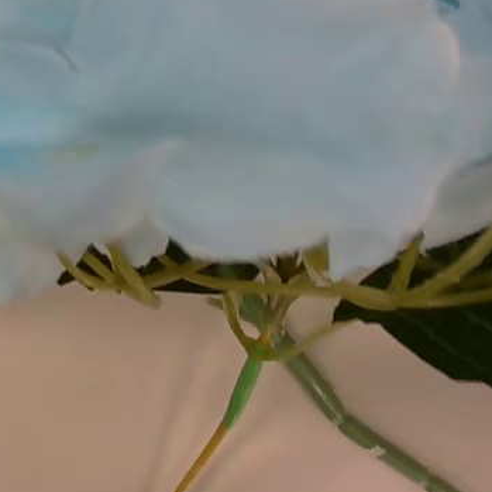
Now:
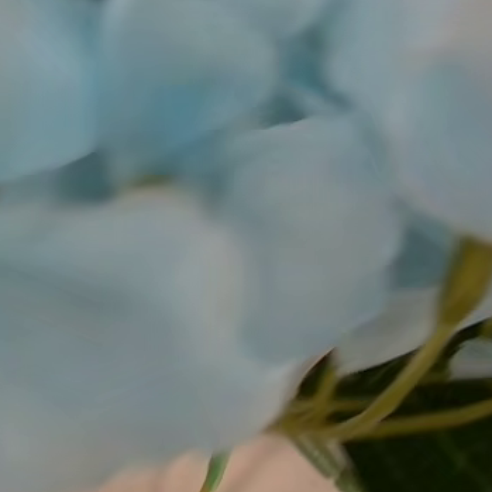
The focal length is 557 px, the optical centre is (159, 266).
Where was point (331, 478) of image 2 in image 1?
[336, 421]
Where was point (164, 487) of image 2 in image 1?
[172, 435]
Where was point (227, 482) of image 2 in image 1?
[235, 429]
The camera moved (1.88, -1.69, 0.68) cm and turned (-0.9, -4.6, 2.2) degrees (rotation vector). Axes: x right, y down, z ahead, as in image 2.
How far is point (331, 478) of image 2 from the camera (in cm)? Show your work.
In image 1: (336, 421)
Lens distortion: small
With the camera's turn undone = (336, 421) rotated by (0.9, 4.6, -2.2) degrees = (392, 408)
Parallax in y = 408 - 478 = -70 px
Pixels from centre = 408 - 266 = 142 px
Depth = (focal length × move down - pixels from centre × move ahead) / parallax = (557 × (-1.69) - 142 × 0.68) / (-70) = (-941.33 - 96.56) / (-70) = -1037.89 / (-70) = 14.8 cm
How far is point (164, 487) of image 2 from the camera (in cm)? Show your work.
In image 1: (172, 435)
Lens distortion: small
With the camera's turn undone = (172, 435) rotated by (0.9, 4.6, -2.2) degrees = (223, 425)
Parallax in y = 425 - 487 = -62 px
Pixels from centre = 425 - 266 = 159 px
Depth = (focal length × move down - pixels from centre × move ahead) / parallax = (557 × (-1.69) - 159 × 0.68) / (-62) = (-941.33 - 108.12) / (-62) = -1049.45 / (-62) = 16.9 cm
